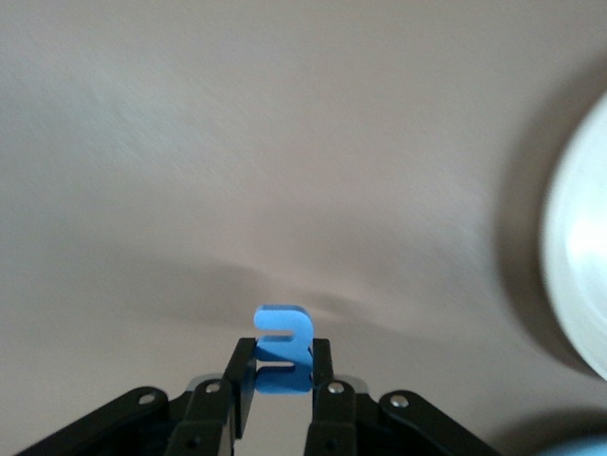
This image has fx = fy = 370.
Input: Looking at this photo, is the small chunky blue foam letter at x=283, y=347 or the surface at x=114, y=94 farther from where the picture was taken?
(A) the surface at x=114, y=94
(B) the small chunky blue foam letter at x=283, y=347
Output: (A) the surface at x=114, y=94
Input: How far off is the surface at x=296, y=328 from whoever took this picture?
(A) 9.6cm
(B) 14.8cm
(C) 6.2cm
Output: (B) 14.8cm
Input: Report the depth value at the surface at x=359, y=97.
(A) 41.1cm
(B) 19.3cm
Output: (B) 19.3cm
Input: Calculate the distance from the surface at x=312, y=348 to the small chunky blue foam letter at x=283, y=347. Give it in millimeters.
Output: 12mm
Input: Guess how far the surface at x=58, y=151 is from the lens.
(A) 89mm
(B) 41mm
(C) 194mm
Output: (C) 194mm
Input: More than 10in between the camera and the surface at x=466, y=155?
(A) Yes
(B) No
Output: (B) No
